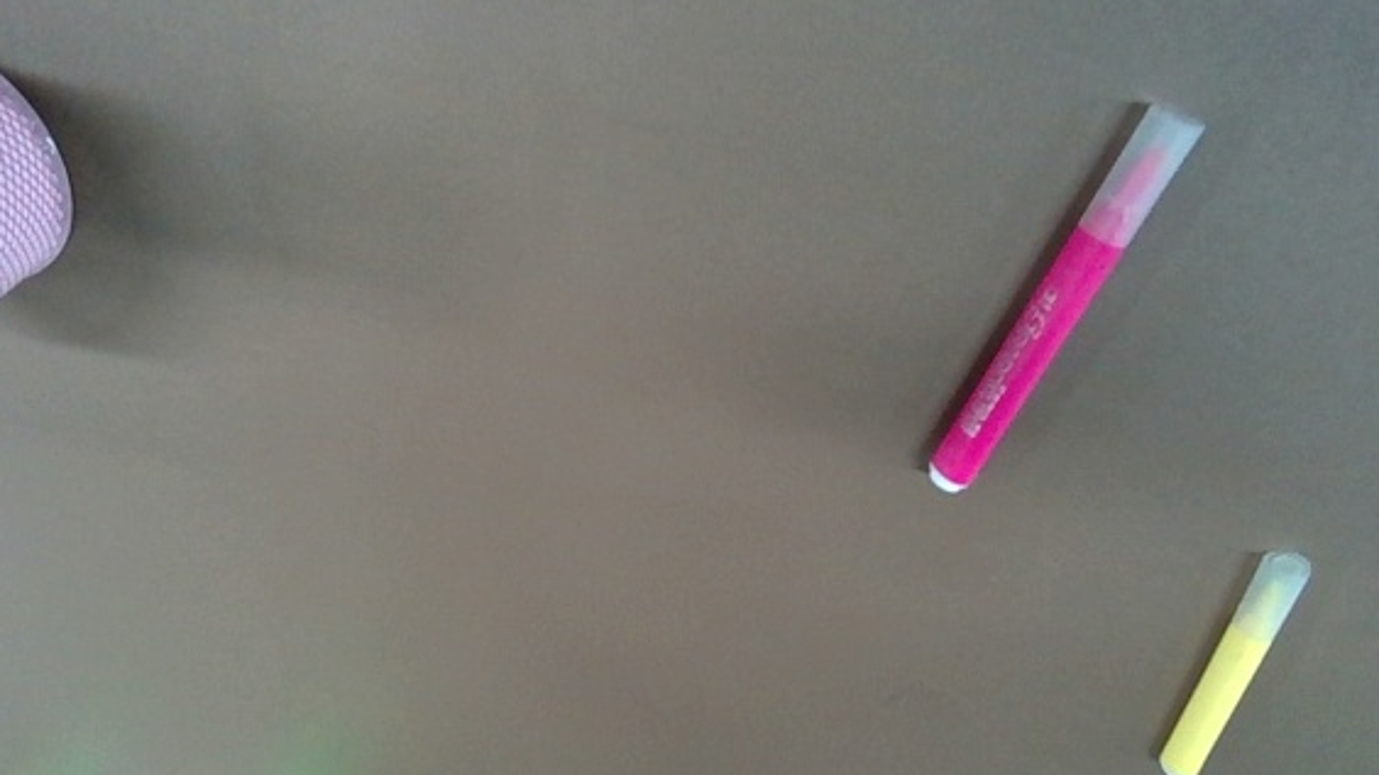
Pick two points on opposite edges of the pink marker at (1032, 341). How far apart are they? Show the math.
True size: about 13.0 cm
Opposite edges: (939, 487), (1178, 115)
Apparent size = sqrt((1178 - 939)^2 + (487 - 115)^2) = 442 px
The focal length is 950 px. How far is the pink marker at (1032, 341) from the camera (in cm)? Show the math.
Depth = focal length * true size / apparent size = 950 * 13.0 / 442 = 27.9 cm
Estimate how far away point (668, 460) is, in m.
0.35
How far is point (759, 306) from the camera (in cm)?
30.4
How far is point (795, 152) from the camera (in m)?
0.27
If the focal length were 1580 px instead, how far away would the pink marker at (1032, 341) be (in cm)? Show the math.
Depth = focal length * true size / apparent size = 1580 * 13.0 / 442 = 46.5 cm
